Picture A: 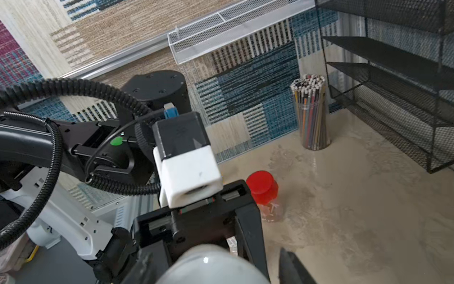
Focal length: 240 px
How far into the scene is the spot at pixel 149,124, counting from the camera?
18.0 centimeters
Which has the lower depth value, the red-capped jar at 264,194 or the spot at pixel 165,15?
The red-capped jar at 264,194
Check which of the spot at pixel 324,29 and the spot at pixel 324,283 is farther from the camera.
The spot at pixel 324,29
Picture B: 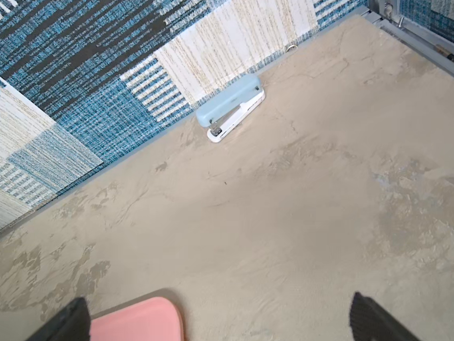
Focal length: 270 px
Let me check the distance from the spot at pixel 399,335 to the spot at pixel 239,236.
24.2 centimeters
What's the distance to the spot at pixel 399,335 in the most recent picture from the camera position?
7.6 centimeters
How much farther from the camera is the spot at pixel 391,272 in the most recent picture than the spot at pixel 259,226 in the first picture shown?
3.6 centimeters
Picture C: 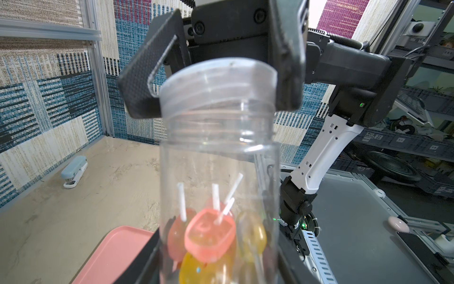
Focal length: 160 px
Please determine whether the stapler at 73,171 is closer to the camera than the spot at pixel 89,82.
Yep
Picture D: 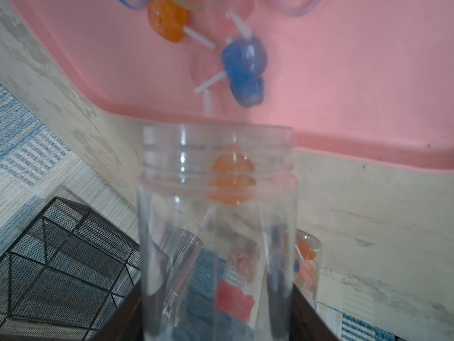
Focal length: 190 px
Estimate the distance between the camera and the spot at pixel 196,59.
11.9 centimeters
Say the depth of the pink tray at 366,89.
9.6 centimeters
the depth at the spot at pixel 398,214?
15.7 centimeters
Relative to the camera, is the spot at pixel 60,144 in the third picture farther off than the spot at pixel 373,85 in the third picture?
Yep
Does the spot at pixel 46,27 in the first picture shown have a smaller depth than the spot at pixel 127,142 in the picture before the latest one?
Yep
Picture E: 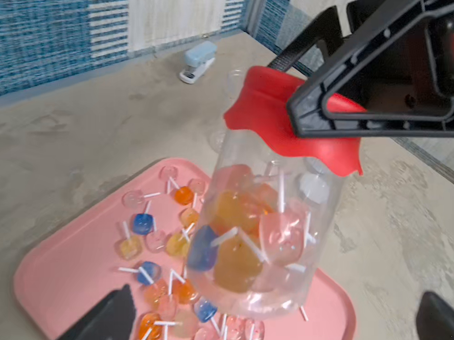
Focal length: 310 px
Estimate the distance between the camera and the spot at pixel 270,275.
14.4 centimeters
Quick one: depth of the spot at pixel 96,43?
54.3 centimeters
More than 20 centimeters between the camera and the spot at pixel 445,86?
Nope
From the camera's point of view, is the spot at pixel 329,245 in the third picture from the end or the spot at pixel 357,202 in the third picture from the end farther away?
The spot at pixel 357,202 in the third picture from the end
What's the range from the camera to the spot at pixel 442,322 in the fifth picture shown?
7.8 centimeters
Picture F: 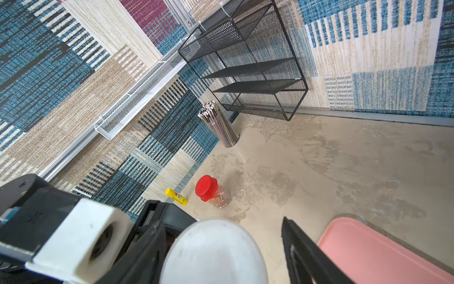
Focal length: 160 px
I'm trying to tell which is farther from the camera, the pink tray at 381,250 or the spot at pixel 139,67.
The spot at pixel 139,67
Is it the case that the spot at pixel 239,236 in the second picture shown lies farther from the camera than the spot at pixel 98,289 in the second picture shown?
Nope
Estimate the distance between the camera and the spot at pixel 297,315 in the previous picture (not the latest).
35.3 centimeters
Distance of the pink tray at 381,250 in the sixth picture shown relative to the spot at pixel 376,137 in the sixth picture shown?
24.0 centimeters
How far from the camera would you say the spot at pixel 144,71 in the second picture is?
45.3 centimeters
